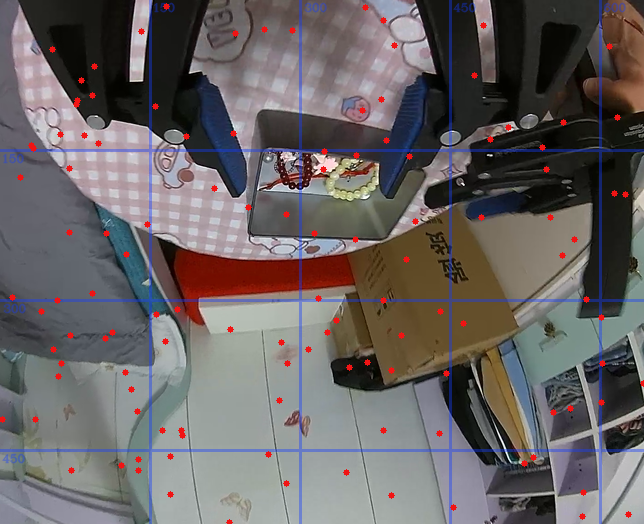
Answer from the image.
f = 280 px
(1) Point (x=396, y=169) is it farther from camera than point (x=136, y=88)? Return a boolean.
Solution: true
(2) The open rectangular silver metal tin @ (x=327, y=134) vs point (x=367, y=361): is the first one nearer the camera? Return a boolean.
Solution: true
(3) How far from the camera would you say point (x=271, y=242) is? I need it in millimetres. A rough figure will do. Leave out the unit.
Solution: 356
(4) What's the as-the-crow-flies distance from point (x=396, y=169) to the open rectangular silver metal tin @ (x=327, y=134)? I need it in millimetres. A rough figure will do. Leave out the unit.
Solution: 134
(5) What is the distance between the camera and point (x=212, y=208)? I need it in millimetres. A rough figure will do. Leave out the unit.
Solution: 292
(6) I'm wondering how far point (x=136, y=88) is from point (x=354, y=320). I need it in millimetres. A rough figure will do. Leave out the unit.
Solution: 1166
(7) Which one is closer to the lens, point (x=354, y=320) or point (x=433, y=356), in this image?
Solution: point (x=433, y=356)
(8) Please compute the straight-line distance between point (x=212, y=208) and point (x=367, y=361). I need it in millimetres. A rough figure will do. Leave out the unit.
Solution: 1000
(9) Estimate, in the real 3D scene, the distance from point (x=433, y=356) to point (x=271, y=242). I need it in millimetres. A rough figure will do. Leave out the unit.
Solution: 583
